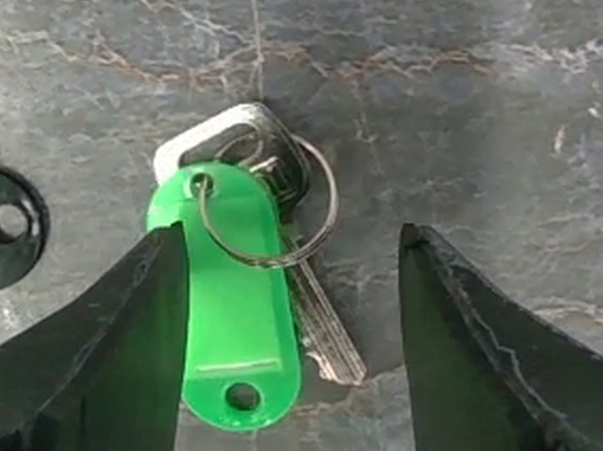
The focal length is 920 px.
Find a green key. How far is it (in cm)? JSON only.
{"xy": [241, 373], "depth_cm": 15.6}
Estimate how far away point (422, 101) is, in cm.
15.6
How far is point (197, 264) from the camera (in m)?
0.153
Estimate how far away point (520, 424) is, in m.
0.071
